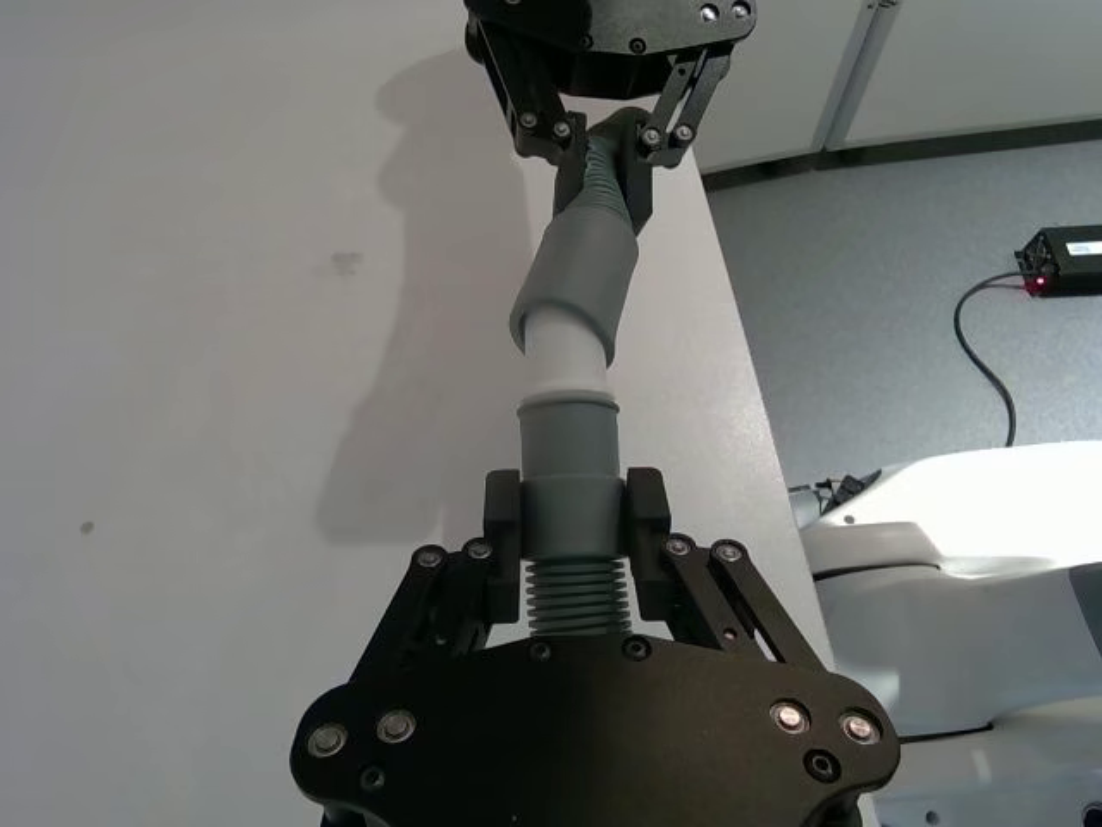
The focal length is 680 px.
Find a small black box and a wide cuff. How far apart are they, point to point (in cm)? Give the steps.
Small black box: pixel (1066, 257), depth ~ 102.7 cm
Wide cuff: pixel (579, 274), depth ~ 18.4 cm
Gap across the image ~ 81.1 cm
Depth gap = 102.7 - 18.4 = 84.3 cm
Total distance = sqrt(gap across the image**2 + depth gap**2) = sqrt(81.1**2 + 84.3**2) = 117.0 cm
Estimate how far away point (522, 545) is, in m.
0.16
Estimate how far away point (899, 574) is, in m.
0.59
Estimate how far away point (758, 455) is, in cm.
27.8
